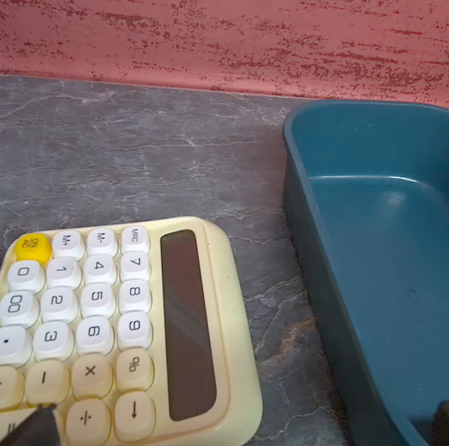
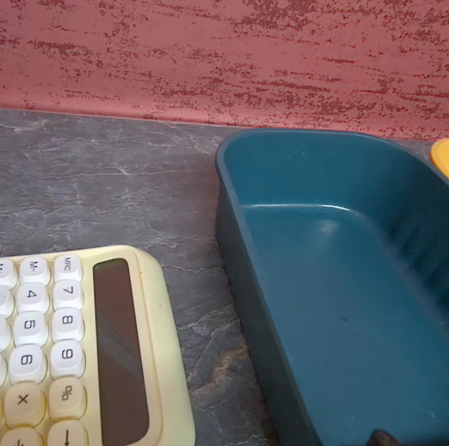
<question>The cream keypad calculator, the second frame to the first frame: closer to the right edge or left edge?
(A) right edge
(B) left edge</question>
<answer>(A) right edge</answer>
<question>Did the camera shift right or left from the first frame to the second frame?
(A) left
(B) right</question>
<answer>(B) right</answer>
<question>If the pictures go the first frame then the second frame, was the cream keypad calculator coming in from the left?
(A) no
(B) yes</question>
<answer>(A) no</answer>
